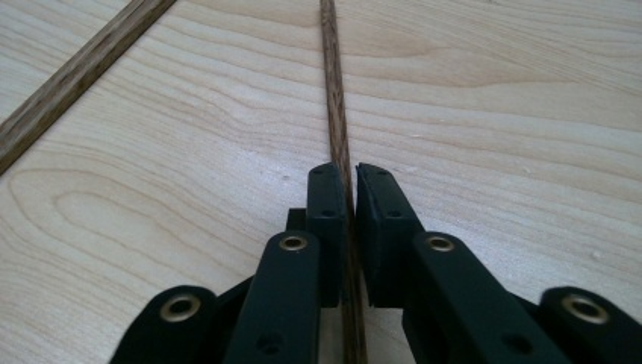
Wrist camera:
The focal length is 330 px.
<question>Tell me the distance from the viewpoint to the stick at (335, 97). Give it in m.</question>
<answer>0.137</answer>
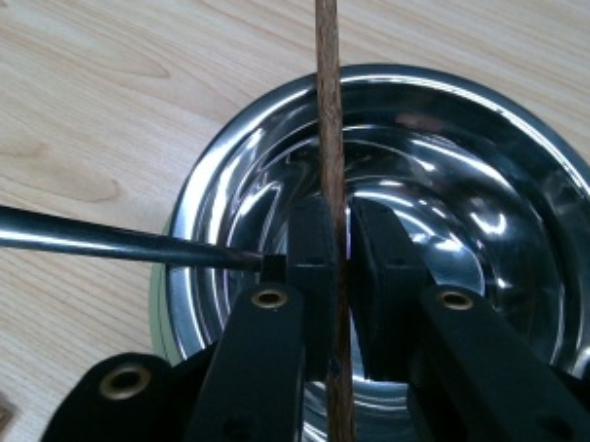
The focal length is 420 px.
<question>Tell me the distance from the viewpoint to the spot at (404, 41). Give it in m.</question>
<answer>0.222</answer>
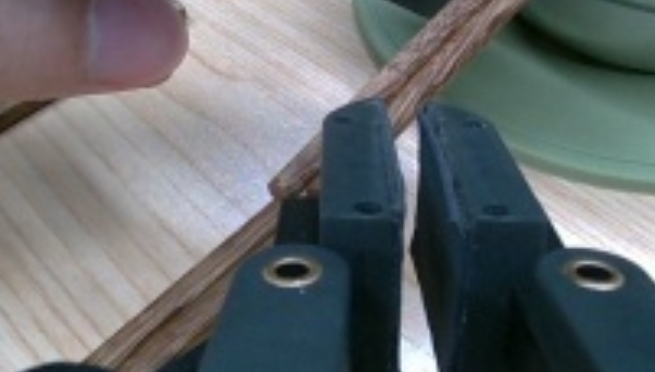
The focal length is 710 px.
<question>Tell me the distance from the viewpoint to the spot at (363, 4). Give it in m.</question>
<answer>0.214</answer>
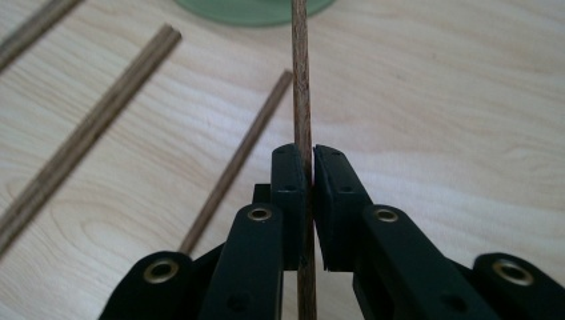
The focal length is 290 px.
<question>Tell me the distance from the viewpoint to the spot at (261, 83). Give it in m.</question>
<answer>0.191</answer>
